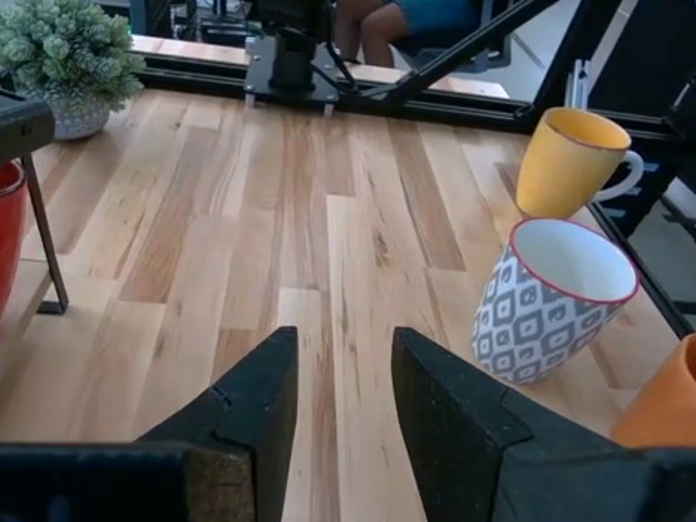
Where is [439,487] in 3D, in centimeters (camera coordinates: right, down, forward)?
(1.5, 3.7, 8.1)

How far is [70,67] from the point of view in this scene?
435mm

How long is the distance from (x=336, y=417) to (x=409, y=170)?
35.1 centimetres

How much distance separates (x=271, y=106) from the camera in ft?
2.146

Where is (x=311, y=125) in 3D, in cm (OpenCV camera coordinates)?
(-4.9, -17.7, 63.0)

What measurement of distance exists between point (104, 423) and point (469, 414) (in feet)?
0.954

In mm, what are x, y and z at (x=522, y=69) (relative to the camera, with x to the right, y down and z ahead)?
(966, -1068, 2765)

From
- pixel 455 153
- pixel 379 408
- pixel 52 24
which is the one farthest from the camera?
pixel 455 153

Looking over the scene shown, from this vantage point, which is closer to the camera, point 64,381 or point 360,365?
point 64,381

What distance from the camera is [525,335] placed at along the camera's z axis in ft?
1.108

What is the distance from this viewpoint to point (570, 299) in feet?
1.002

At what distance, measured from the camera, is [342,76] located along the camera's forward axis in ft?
2.325

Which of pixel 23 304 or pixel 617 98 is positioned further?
pixel 617 98

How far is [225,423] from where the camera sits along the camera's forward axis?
0.062 metres

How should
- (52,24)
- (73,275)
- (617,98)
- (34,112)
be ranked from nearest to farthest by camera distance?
(34,112) → (73,275) → (52,24) → (617,98)

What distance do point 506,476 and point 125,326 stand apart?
34.1cm

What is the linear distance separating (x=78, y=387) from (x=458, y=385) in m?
0.306

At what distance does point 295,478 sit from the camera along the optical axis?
0.291 metres

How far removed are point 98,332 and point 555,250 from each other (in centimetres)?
34.2

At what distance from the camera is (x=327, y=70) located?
2.275ft

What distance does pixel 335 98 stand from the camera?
0.651 metres

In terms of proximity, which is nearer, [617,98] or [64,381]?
[64,381]

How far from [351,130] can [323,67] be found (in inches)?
4.66
